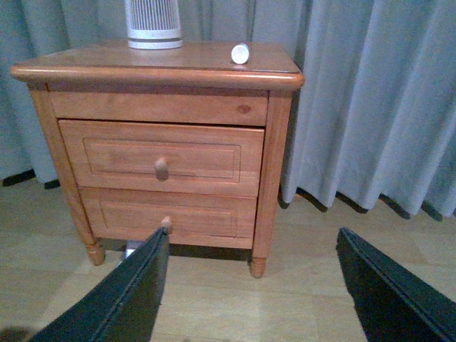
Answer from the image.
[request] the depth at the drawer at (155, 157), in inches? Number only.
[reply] 21.6
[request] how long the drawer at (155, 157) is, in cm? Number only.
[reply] 38.0
